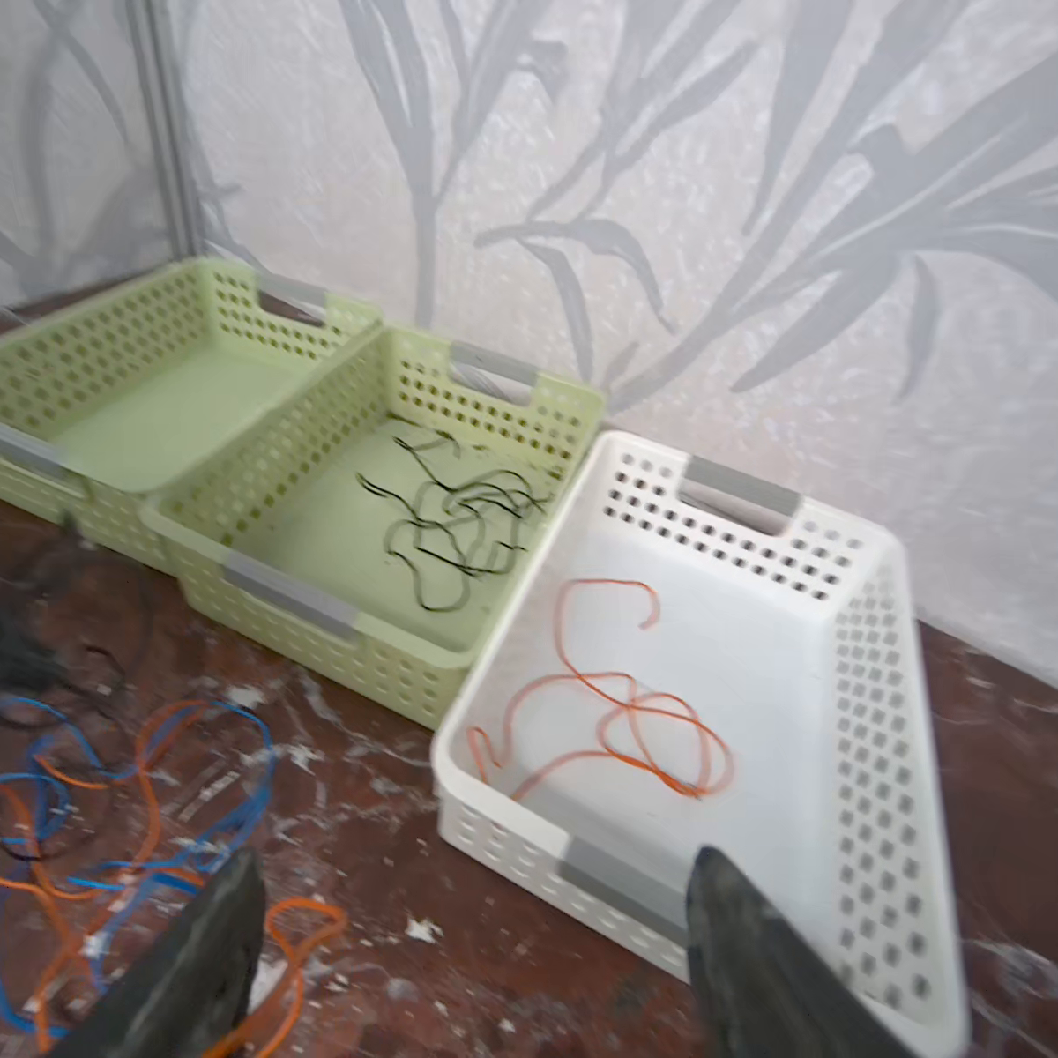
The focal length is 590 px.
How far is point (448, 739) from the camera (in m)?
0.26
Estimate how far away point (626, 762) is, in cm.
32.8
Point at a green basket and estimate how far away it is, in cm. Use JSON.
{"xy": [271, 526], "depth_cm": 45.0}
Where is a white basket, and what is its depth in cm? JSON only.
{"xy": [783, 641], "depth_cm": 42.8}
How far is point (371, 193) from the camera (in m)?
0.63
